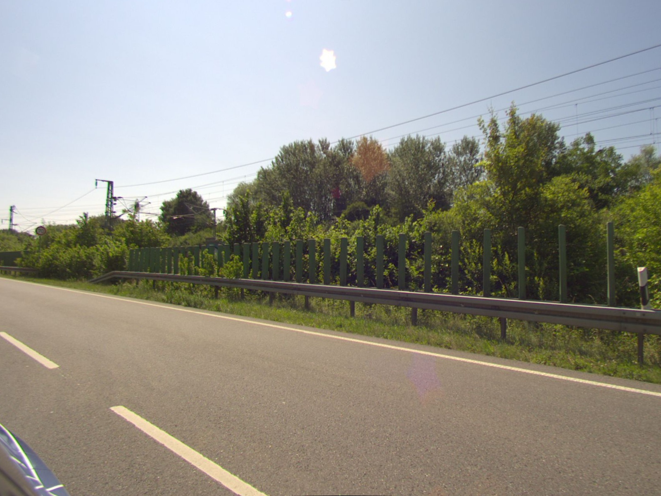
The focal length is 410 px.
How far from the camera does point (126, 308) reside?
486 inches

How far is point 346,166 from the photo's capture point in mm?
55659

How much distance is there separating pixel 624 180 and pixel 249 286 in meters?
38.0

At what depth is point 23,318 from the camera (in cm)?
1050

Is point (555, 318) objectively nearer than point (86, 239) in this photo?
Yes

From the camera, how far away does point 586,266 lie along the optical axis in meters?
9.03

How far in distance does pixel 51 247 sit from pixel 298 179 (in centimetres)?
3309

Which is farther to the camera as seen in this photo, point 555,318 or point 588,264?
point 588,264

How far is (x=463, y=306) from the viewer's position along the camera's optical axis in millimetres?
7359

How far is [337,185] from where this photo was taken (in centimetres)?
5717

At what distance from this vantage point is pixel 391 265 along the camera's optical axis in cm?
1331

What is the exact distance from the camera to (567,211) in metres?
9.41

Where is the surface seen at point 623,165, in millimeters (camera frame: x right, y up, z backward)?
(26565, 7301, -36171)

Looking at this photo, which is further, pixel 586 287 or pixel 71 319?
pixel 71 319

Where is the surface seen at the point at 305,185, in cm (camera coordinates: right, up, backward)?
(-350, 866, -5895)

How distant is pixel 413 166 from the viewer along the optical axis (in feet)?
152

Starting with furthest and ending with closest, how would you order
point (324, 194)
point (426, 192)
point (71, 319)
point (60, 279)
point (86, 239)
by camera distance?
point (324, 194)
point (426, 192)
point (86, 239)
point (60, 279)
point (71, 319)

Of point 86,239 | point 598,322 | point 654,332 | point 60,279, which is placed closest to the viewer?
point 654,332

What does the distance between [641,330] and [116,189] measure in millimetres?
44720

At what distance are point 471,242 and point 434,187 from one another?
35.8 meters

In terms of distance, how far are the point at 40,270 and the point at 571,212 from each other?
3119 centimetres

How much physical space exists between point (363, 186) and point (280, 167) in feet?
48.5

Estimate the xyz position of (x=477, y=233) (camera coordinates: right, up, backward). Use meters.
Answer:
(3.89, 0.37, -10.73)
